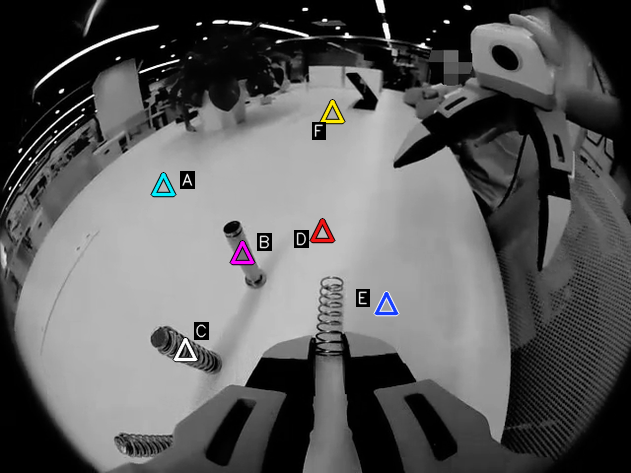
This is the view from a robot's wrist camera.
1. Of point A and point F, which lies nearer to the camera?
point A
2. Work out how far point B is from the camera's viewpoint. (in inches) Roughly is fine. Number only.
5
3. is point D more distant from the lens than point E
Yes.
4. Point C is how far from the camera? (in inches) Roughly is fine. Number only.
3
